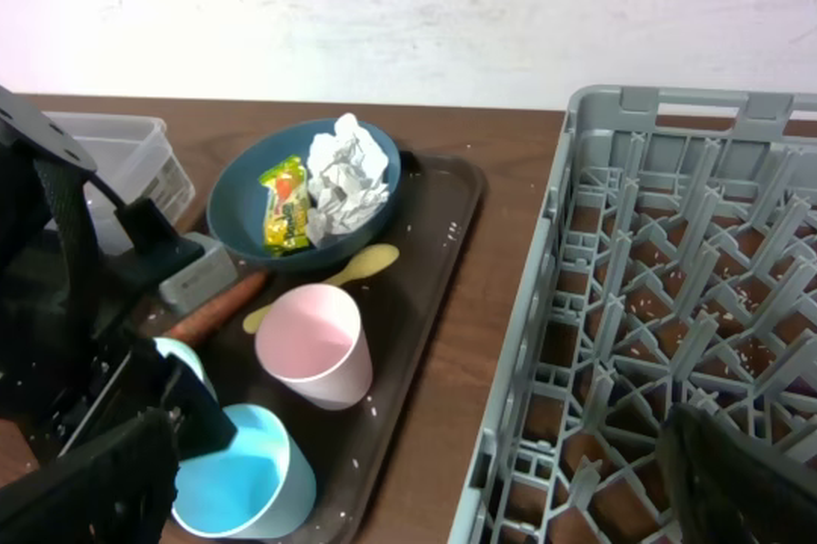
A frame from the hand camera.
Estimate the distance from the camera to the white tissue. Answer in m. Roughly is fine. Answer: 0.50 meters.
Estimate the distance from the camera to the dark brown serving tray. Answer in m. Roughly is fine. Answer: 0.38 meters.
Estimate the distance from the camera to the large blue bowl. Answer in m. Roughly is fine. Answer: 0.53 meters.
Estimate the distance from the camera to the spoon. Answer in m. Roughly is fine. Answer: 0.47 meters.
